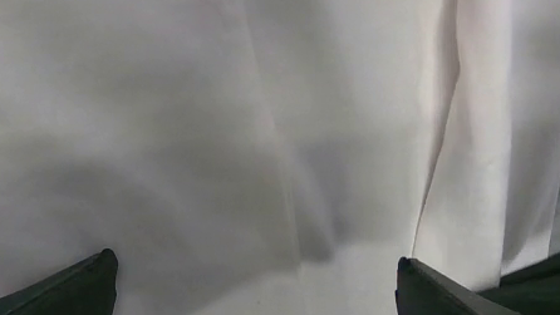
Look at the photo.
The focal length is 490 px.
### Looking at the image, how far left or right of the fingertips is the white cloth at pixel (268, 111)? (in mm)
Right: 4 mm

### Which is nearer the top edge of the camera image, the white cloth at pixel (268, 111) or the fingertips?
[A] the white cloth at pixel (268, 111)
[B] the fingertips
A

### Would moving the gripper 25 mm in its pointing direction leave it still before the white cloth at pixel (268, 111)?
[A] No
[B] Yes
B

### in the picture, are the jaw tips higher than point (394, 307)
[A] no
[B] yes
B

